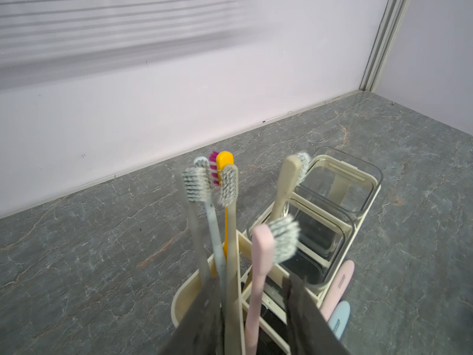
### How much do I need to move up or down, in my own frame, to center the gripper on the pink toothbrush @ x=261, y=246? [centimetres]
3.4 up

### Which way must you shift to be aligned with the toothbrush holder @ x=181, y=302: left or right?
left

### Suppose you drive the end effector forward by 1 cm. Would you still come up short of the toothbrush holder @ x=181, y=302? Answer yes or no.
Yes

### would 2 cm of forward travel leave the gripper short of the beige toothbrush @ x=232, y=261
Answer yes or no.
Yes

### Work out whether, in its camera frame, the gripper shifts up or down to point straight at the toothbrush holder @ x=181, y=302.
down

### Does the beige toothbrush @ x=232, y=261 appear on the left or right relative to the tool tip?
left

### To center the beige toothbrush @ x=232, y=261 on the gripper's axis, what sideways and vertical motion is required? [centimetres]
1.2 left, then 2.9 down

